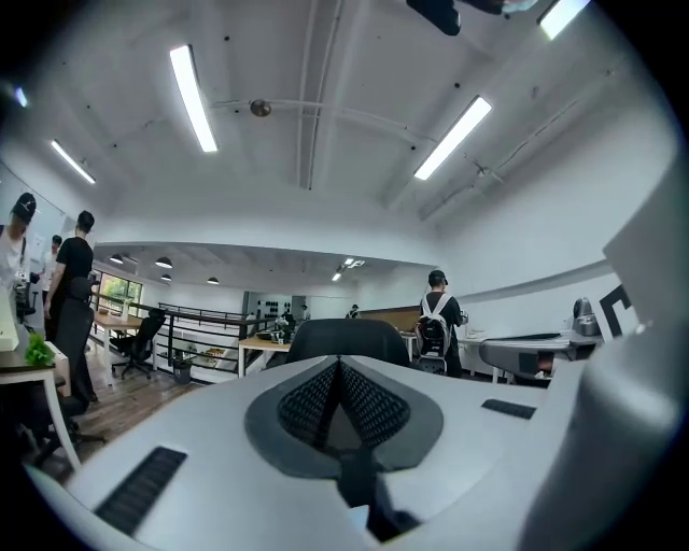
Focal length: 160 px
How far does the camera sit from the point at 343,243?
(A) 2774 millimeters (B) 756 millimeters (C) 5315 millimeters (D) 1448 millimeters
A
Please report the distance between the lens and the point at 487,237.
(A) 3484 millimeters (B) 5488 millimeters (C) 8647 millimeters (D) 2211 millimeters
D
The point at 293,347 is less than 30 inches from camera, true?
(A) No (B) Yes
B
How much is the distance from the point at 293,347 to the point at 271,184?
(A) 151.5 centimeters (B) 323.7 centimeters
B
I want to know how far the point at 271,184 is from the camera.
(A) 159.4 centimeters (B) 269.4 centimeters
B
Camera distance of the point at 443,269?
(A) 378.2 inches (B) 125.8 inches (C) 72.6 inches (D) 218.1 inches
B
